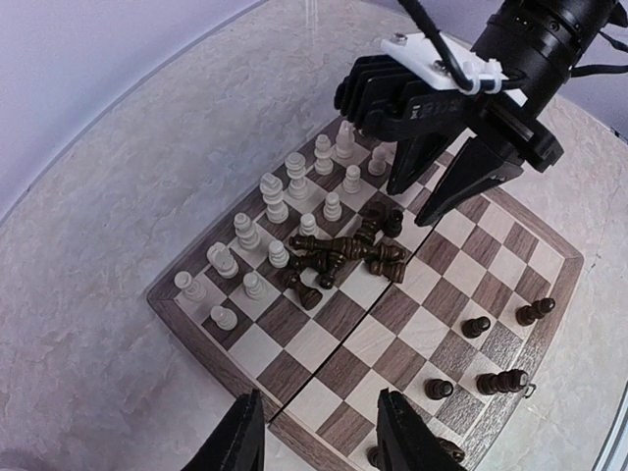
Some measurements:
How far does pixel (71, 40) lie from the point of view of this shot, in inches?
12.5
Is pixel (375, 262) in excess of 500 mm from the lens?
no
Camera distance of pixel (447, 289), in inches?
10.2
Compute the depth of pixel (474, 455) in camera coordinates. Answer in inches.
8.0
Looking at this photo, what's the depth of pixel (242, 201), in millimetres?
300
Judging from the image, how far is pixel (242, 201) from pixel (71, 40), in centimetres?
33.4
